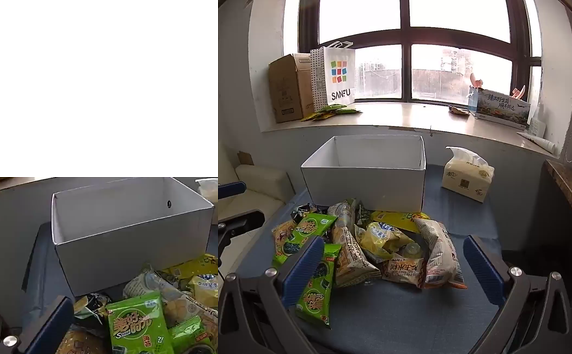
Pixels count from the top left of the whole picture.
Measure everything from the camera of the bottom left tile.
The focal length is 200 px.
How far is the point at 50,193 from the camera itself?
20.73 inches

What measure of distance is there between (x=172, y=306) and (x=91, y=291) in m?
0.163

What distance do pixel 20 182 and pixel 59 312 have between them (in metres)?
0.526

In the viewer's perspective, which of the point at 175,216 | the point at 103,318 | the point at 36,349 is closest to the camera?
the point at 36,349

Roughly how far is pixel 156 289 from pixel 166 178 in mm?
323

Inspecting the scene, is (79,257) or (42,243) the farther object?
(42,243)

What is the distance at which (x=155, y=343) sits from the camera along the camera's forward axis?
0.734 feet

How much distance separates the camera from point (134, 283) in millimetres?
301

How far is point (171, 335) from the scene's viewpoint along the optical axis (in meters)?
0.235

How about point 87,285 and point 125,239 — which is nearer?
point 125,239

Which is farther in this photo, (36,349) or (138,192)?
(138,192)

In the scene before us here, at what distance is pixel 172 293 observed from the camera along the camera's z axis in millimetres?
267

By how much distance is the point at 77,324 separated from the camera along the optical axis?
27.1 cm

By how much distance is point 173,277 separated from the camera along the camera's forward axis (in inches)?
12.90

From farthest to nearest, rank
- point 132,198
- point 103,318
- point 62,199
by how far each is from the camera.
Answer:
point 132,198
point 62,199
point 103,318

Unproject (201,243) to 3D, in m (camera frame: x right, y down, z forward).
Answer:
(0.185, -0.043, 0.377)

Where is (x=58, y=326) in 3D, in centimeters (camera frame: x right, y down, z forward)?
(-2.7, 3.1, 10.0)

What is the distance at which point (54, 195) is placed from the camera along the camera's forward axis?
1.431 feet

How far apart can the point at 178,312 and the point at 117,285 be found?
0.151m

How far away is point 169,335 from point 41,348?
18.2cm

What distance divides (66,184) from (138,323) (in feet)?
1.386

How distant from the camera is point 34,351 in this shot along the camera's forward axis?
3.10 inches

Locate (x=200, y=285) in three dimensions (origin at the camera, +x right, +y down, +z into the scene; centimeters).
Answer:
(13.9, 3.4, 28.9)
